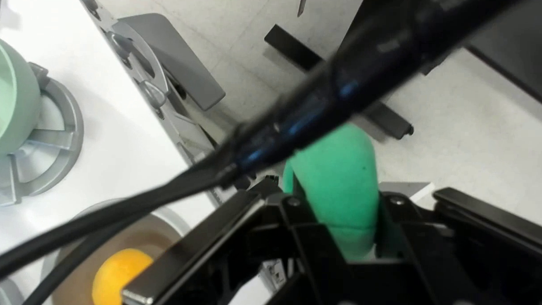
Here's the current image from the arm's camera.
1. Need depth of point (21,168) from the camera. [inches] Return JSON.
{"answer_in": 12.7}
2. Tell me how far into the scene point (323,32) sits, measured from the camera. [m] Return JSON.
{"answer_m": 1.297}
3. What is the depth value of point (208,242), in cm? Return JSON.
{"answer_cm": 10.2}
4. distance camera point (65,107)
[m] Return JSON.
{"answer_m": 0.326}
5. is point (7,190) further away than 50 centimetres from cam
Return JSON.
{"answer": false}
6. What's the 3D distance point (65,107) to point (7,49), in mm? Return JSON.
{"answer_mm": 68}
